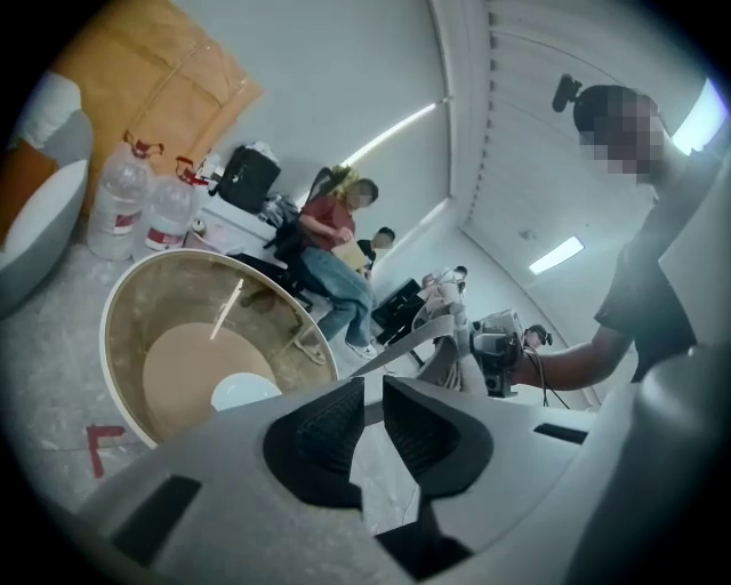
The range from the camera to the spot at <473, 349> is 0.19 m.
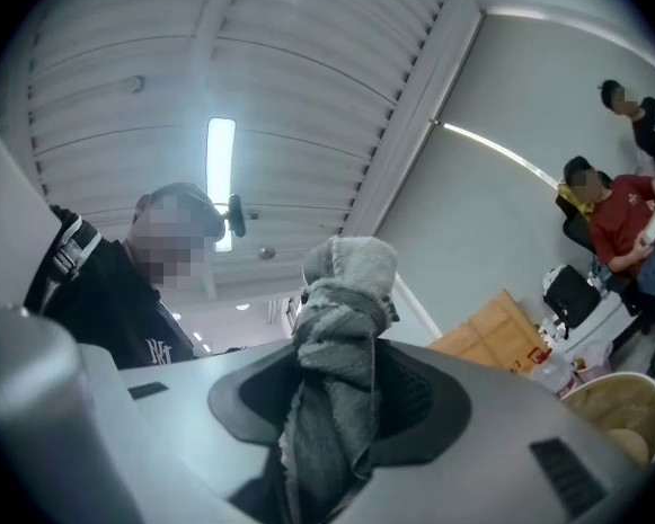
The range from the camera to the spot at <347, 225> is 2.52 m.
